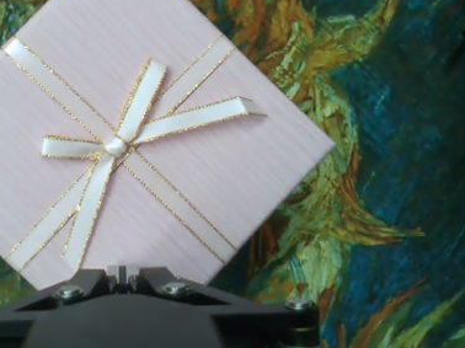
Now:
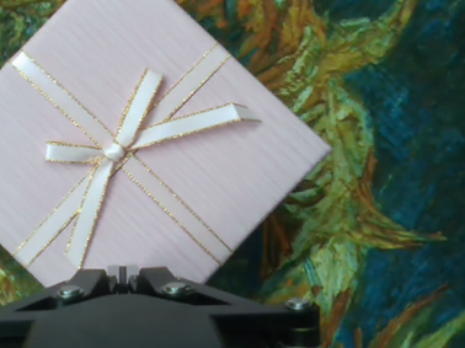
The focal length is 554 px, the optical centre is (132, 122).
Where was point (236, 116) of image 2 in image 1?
[244, 110]
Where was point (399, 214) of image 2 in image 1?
[381, 211]
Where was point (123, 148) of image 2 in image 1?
[125, 142]
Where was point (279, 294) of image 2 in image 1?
[266, 292]
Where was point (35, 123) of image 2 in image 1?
[30, 115]
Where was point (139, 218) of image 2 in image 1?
[139, 217]
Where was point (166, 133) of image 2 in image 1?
[170, 127]
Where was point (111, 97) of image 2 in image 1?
[111, 89]
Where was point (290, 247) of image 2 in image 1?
[277, 245]
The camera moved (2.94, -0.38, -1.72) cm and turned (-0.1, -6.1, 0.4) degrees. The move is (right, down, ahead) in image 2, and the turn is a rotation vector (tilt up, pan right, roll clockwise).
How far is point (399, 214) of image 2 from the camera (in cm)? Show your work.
In image 1: (381, 211)
Lens distortion: small
Corrected for the turn = (381, 211) rotated by (0.1, 6.1, -0.4) degrees = (456, 213)
Shift in x = 456 - 399 = 57 px
Pixels from centre = 456 - 132 = 324 px
Depth = (focal length * move right - pixels from centre * move ahead) / shift = (554 * 2.94 - 324 * (-1.72)) / 57 = (1628.76 - (-557.28)) / 57 = 2186.04 / 57 = 38.4 cm
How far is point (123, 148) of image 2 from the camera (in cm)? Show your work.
In image 1: (125, 142)
Lens distortion: small
Corrected for the turn = (125, 142) rotated by (0.1, 6.1, -0.4) degrees = (184, 141)
Shift in x = 184 - 123 = 61 px
Pixels from centre = 184 - 132 = 52 px
Depth = (focal length * move right - pixels from centre * move ahead) / shift = (554 * 2.94 - 52 * (-1.72)) / 61 = (1628.76 - (-89.44)) / 61 = 1718.2 / 61 = 28.2 cm
